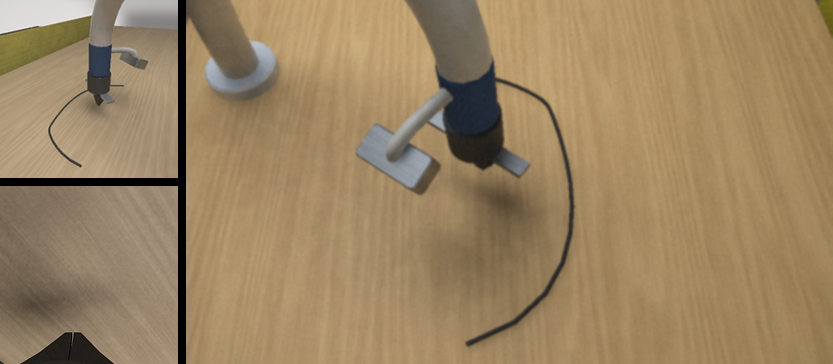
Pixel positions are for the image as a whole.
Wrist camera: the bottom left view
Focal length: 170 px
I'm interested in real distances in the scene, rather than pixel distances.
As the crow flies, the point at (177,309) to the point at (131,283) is 5.0 centimeters.
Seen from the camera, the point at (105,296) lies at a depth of 15.2 centimeters.
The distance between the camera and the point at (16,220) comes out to 13.1 centimeters.
